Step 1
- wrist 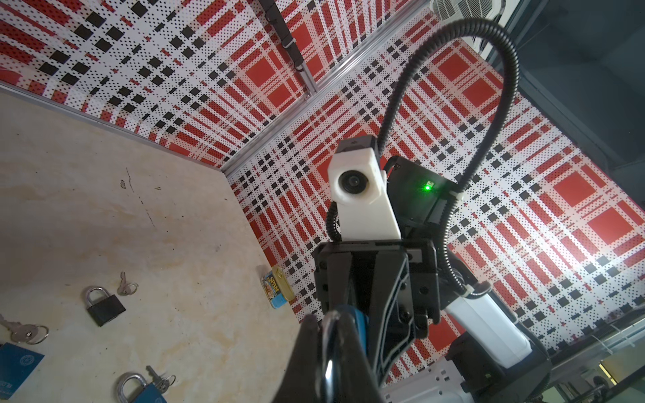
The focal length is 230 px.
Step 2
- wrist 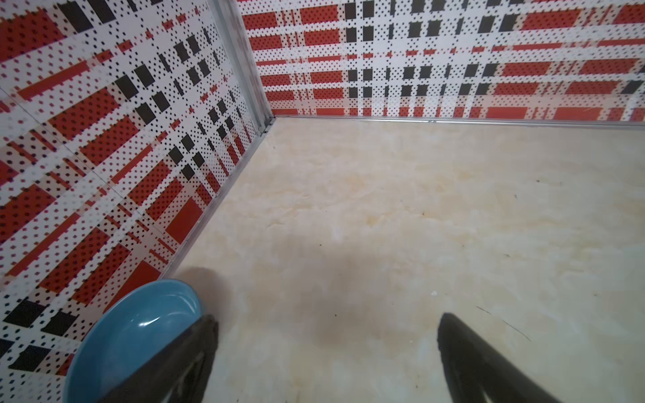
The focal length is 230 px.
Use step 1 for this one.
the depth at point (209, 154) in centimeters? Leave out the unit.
80.9

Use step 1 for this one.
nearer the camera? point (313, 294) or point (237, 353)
point (237, 353)

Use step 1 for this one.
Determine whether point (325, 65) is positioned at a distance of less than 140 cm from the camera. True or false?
true

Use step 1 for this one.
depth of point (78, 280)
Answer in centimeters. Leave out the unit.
31.5

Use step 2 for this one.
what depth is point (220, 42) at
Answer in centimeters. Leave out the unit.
42.6

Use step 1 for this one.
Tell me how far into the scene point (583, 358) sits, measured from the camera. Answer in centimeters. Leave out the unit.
54.9

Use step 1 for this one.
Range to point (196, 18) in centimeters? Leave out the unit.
49.2

